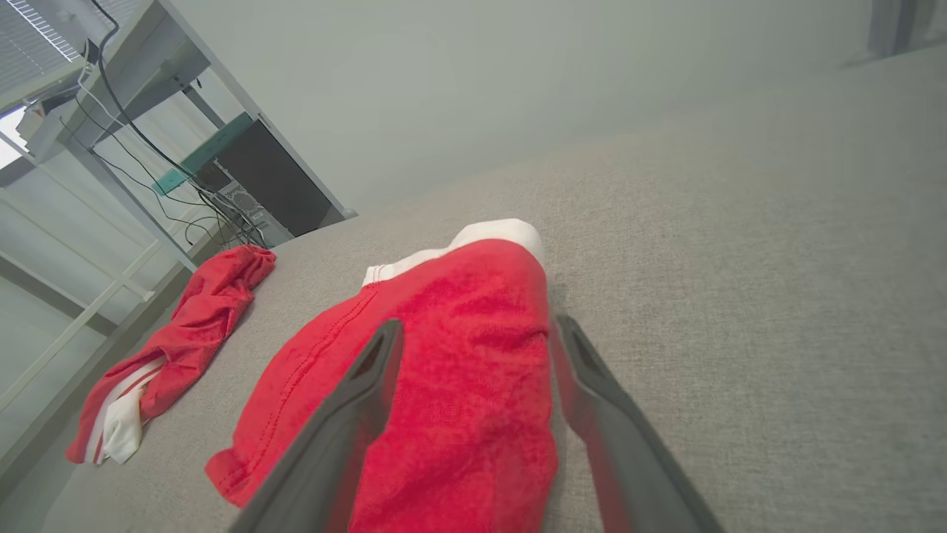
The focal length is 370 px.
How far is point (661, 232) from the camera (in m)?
0.20
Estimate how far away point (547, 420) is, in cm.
14.0
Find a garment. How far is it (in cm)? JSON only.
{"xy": [156, 374], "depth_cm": 36.4}
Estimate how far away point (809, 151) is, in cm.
19.4
